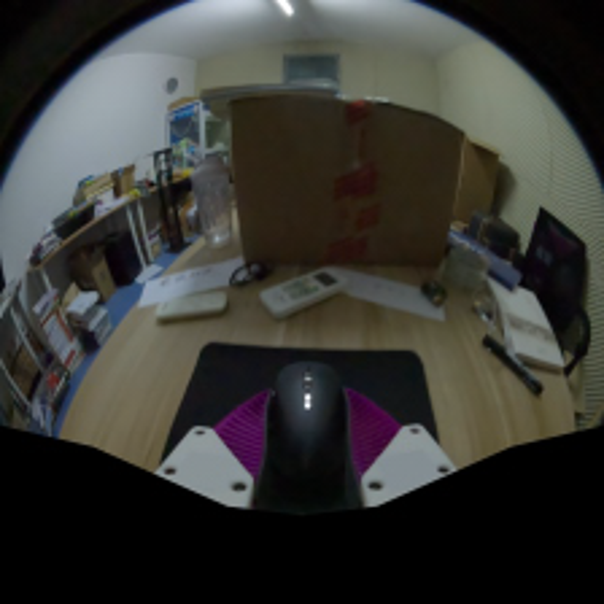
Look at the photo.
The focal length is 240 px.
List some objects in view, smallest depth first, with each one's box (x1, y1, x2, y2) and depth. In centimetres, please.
black mouse pad: [162, 342, 437, 458]; 23.2 cm
white remote control: [156, 291, 227, 324]; 32.5 cm
white remote control: [259, 270, 345, 318]; 33.2 cm
cardboard box: [232, 94, 464, 267]; 33.5 cm
white paper sheet: [334, 267, 445, 321]; 36.0 cm
black cable: [229, 262, 270, 286]; 39.4 cm
white paper sheet: [138, 256, 245, 307]; 41.2 cm
clear plastic bottle: [191, 154, 232, 248]; 42.7 cm
cardboard box: [453, 138, 499, 224]; 120.3 cm
cardboard box: [111, 164, 135, 197]; 153.2 cm

